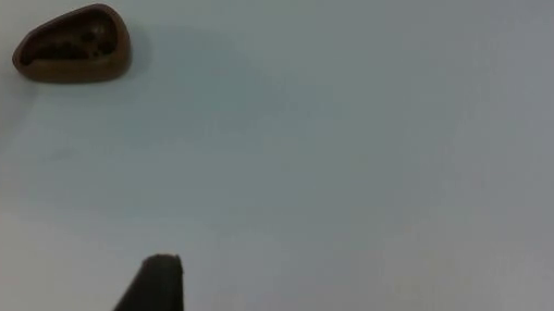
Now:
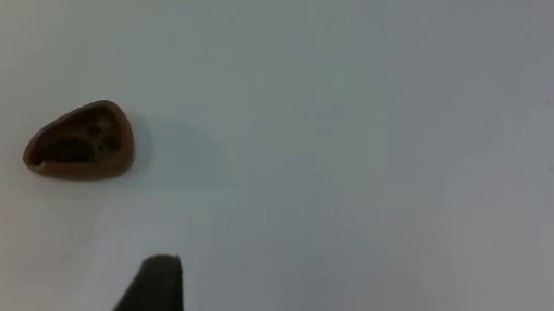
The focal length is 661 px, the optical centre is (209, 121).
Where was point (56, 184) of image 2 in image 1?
[47, 90]
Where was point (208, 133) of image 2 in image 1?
[210, 39]
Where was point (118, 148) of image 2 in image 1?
[113, 50]
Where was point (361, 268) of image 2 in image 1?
[379, 157]
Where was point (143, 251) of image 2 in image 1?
[141, 149]
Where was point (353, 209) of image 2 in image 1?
[367, 103]
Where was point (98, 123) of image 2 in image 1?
[93, 28]
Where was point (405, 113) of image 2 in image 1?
[420, 14]
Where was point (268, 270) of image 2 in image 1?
[277, 162]
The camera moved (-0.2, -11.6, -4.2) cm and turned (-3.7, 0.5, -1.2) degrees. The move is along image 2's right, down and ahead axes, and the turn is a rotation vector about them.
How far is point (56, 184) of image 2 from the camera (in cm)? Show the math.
Same point in image 1: (47, 90)
Lens distortion: small
Corrected for the turn = (47, 90) rotated by (3.7, -0.5, 1.2) degrees = (41, 43)
Disparity in y = 43 - 184 = -141 px
Pixels from centre = 43 - 121 = -78 px
Depth = (focal length · move down - pixels from centre · move ahead) / disparity = (661 · (-11.6) - (-78) · (-4.2)) / (-141) = (-7667.6 - 327.6) / (-141) = -7995.2 / (-141) = 56.7 cm
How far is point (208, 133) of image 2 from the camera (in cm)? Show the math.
Same point in image 1: (210, 39)
Lens distortion: small
Corrected for the turn = (210, 39) rotated by (3.7, -0.5, 1.2) degrees = (206, -5)
Disparity in y = -5 - 133 = -138 px
Pixels from centre = -5 - 121 = -126 px
Depth = (focal length · move down - pixels from centre · move ahead) / disparity = (661 · (-11.6) - (-126) · (-4.2)) / (-138) = (-7667.6 - 529.2) / (-138) = -8196.8 / (-138) = 59.4 cm
